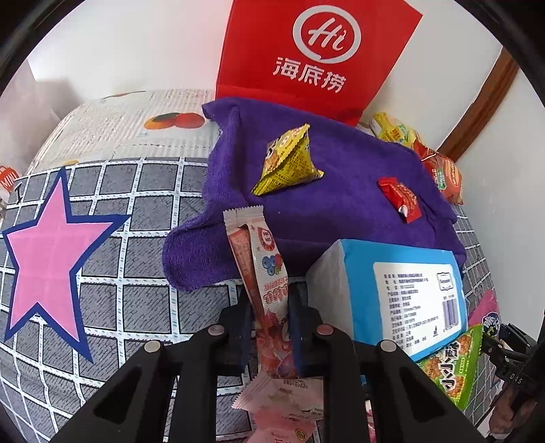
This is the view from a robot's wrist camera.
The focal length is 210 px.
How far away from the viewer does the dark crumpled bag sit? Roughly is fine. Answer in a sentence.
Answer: I don't see a dark crumpled bag.
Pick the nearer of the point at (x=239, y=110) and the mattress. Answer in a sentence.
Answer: This photo doesn't show any mattress.
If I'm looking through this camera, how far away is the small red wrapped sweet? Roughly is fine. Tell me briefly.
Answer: Roughly 0.23 meters from the viewpoint.
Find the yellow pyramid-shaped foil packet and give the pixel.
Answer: (x=290, y=159)
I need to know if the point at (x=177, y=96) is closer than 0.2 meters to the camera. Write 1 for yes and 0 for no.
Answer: 0
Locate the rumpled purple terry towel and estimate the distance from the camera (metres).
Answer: (x=340, y=204), 0.21 meters
